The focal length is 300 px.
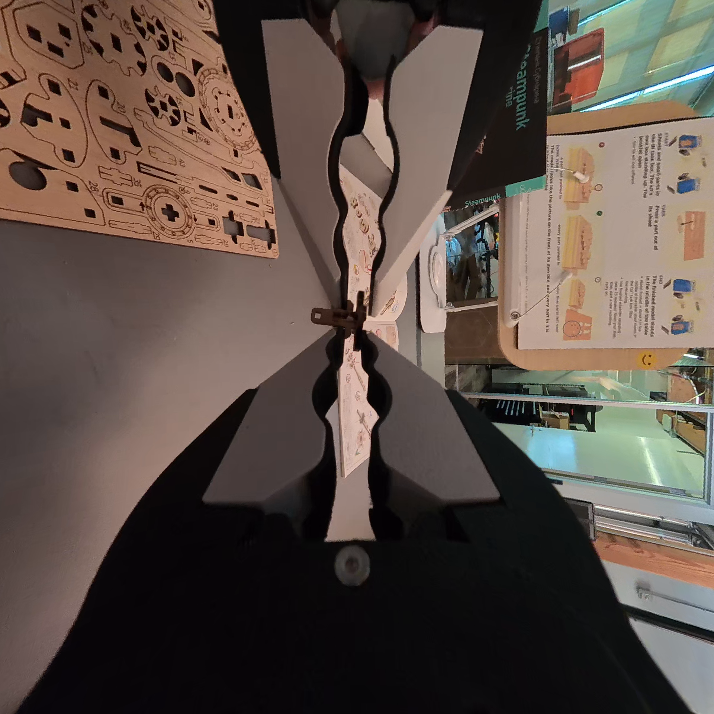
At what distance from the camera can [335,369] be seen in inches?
4.94

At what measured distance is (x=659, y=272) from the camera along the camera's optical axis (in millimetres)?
386

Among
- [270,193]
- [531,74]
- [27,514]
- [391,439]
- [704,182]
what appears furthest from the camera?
[704,182]

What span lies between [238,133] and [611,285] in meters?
0.47

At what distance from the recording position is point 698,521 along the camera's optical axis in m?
2.96

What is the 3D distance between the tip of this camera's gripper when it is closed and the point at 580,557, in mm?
118

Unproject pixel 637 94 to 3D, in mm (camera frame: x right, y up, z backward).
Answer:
(3463, 3238, -3697)

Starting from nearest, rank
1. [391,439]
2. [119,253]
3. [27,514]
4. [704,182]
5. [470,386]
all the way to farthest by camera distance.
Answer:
[391,439] < [27,514] < [119,253] < [704,182] < [470,386]

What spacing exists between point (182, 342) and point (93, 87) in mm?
111

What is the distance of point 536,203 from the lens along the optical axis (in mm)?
403

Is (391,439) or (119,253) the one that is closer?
(391,439)

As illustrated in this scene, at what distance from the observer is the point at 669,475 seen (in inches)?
131.82

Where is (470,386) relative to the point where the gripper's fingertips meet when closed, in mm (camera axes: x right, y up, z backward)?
(1814, -486, -4640)

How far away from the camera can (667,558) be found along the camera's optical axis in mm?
2090

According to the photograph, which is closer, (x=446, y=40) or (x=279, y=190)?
(x=446, y=40)

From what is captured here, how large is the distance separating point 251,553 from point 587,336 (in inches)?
19.30

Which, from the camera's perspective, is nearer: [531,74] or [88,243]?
[88,243]

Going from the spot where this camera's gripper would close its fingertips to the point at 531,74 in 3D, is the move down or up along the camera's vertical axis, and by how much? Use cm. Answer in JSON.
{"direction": "up", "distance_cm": 29.3}

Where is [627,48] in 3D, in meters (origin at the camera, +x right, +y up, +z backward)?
(2.832, 3.225, -3.132)

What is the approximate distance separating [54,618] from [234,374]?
122 mm

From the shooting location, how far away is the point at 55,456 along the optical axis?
117mm

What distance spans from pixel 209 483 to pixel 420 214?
0.363ft

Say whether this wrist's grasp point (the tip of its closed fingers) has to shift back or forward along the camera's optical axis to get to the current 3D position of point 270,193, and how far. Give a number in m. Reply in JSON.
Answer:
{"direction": "forward", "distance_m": 0.055}

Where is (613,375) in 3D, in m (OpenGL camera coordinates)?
(4.103, -0.289, -4.801)

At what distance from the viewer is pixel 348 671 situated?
40 mm

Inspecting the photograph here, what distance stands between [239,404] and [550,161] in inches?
19.84

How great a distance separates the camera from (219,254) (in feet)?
0.58
